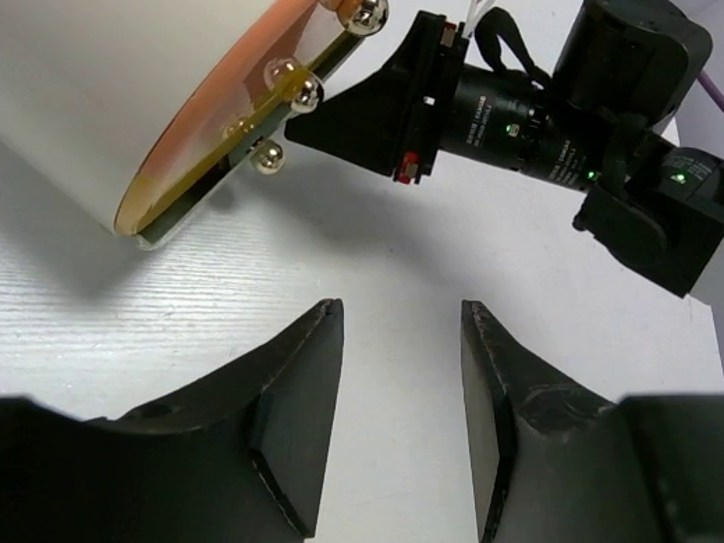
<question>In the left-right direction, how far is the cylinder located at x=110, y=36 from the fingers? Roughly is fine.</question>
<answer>From here, 9 centimetres to the left.</answer>
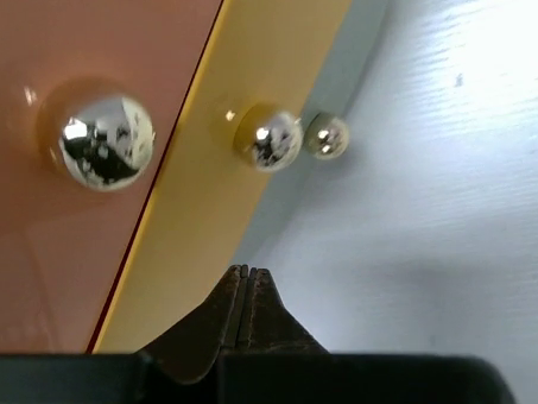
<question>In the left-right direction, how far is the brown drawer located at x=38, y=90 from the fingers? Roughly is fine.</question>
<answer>From here, 4 centimetres to the left.</answer>
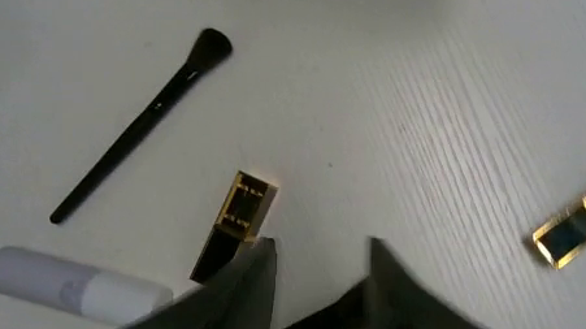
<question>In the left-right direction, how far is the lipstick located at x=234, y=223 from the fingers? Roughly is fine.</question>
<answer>From here, 6 centimetres to the left.</answer>
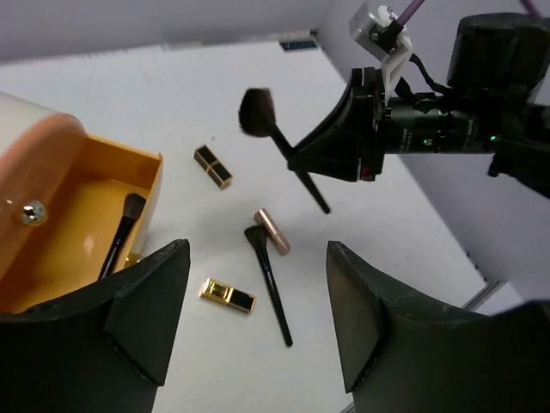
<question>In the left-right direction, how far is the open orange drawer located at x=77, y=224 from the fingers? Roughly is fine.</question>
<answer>From here, 21 centimetres to the left.</answer>
